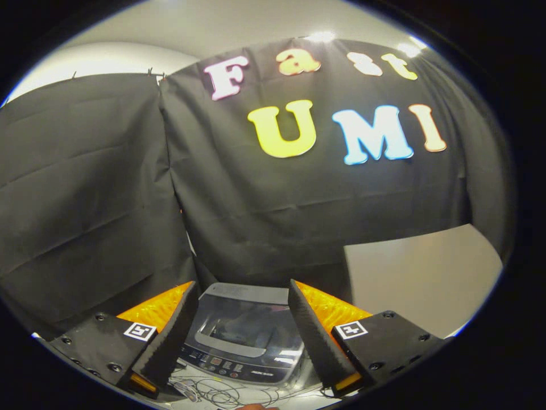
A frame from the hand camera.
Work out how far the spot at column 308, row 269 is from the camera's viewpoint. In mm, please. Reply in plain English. Along the camera's viewing axis, the spot at column 308, row 269 is 652 millimetres out.
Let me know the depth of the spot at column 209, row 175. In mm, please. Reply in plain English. The camera is separated from the spot at column 209, row 175 by 649 millimetres.
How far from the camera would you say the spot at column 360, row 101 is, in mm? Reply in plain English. Seen from the camera, the spot at column 360, row 101 lies at a depth of 443 millimetres.
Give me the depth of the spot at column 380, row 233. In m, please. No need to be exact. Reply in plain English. The spot at column 380, row 233 lies at roughly 0.55 metres from the camera.
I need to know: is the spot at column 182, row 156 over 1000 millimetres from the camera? no
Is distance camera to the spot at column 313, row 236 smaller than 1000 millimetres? yes
